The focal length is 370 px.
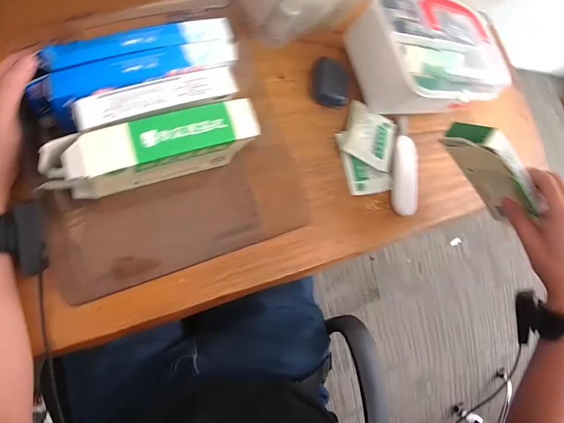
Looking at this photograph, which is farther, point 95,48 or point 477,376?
point 477,376

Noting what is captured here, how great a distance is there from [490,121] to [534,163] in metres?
0.201

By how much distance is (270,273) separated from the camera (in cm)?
41.8

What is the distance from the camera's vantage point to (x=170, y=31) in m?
0.293

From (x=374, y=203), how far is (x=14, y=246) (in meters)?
0.425

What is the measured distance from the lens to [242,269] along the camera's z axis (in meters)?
0.402

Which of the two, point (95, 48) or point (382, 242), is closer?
point (95, 48)

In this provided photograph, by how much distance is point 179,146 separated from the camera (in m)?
0.288

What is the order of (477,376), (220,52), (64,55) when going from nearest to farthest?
(64,55) → (220,52) → (477,376)

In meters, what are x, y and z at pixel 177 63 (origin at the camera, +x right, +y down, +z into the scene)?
(-0.088, -0.130, 0.296)

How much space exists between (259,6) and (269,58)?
0.236 feet

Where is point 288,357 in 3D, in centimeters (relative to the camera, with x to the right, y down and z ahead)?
(1.3, 20.9, 50.3)

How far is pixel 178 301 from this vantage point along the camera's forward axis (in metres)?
0.367

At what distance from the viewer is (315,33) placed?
48.9 cm

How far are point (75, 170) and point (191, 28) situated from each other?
0.165 metres

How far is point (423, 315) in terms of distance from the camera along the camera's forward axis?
1.450m

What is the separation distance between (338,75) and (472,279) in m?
1.494

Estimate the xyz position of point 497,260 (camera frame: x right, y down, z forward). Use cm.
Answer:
(114.1, 24.5, 169.8)

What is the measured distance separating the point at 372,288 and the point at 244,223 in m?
1.057

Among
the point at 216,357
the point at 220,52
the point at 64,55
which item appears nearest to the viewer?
the point at 64,55

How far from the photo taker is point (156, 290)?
35.4 cm

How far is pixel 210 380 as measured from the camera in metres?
0.431
